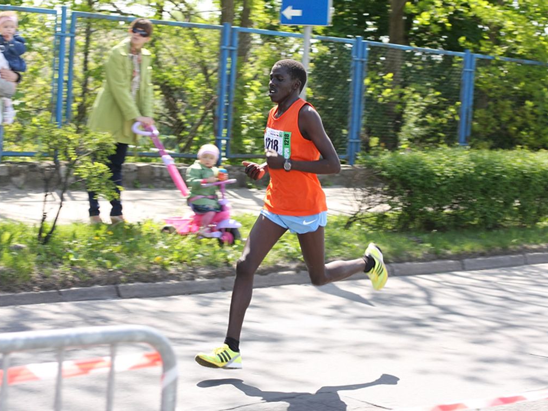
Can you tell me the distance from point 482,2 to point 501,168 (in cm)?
670

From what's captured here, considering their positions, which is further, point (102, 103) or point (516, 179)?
point (516, 179)

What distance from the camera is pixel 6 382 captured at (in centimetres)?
295

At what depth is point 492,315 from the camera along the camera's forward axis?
7.79 metres

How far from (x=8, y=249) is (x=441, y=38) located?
13329 mm

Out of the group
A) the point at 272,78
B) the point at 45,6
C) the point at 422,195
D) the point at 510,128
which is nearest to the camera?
the point at 272,78

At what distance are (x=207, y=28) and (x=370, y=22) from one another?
6.86 m

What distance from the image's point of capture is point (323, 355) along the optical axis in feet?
20.5

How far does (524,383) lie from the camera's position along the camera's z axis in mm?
5850

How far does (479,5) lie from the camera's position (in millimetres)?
17347

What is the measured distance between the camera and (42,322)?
666 cm

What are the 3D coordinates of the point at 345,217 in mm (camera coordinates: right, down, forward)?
(874, 142, 11195)

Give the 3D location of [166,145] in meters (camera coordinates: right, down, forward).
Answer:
(-1.56, -0.87, 13.21)

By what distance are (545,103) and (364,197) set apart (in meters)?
8.37

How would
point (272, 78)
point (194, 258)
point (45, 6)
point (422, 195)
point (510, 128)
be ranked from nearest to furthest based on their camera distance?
1. point (272, 78)
2. point (194, 258)
3. point (422, 195)
4. point (45, 6)
5. point (510, 128)

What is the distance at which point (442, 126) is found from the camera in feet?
53.6

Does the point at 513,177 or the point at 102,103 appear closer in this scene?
the point at 102,103

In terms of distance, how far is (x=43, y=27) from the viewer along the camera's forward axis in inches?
466

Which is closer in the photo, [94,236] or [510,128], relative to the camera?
[94,236]

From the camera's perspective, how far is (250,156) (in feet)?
45.1

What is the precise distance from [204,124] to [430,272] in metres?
5.11

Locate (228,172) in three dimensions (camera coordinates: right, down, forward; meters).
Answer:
(-0.68, -0.49, 13.46)

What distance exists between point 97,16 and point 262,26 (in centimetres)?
544
